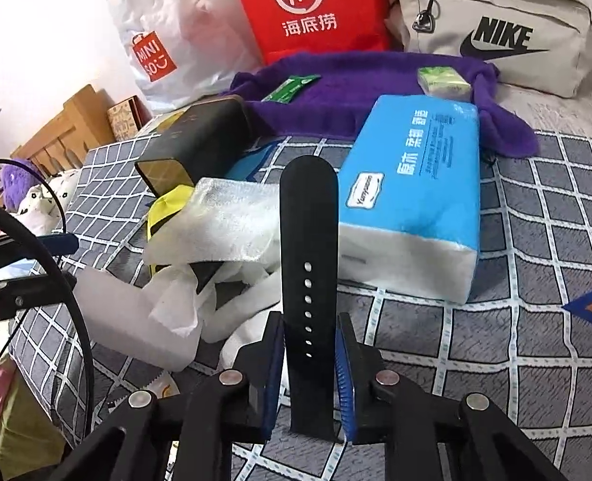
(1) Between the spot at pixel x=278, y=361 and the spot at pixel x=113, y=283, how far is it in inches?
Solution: ~5.1 inches
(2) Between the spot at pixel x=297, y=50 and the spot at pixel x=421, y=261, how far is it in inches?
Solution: ~18.0 inches
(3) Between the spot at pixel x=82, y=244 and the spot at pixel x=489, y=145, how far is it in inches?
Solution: ~18.6 inches
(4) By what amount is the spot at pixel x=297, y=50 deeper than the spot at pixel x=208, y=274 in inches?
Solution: ~10.6 inches
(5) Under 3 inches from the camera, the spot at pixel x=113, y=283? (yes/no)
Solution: no
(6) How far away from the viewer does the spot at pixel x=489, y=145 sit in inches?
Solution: ~8.4 inches
